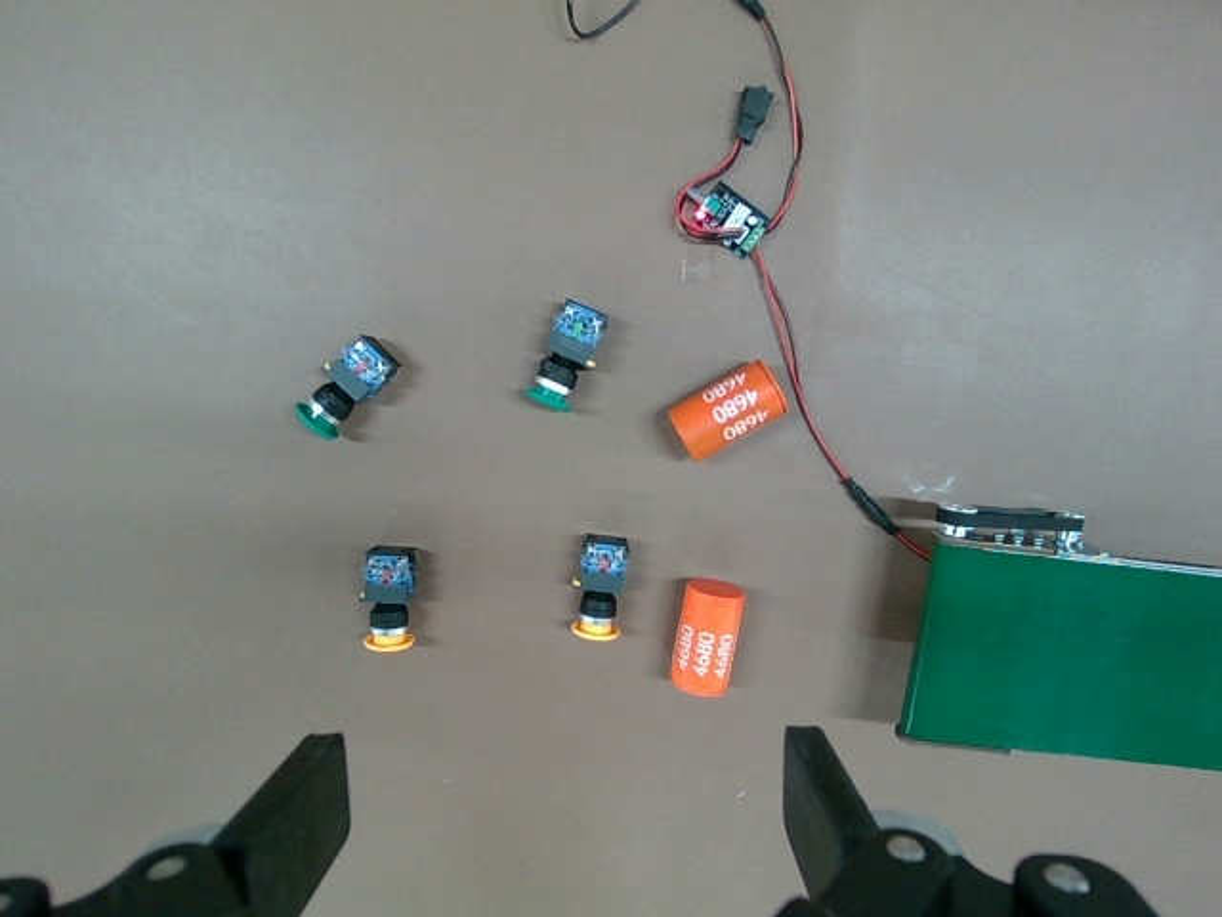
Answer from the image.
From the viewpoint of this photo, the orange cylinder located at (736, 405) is 53 centimeters away.
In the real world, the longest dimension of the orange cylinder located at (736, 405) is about 8 centimeters.
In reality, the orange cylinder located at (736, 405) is 4 centimeters wide.
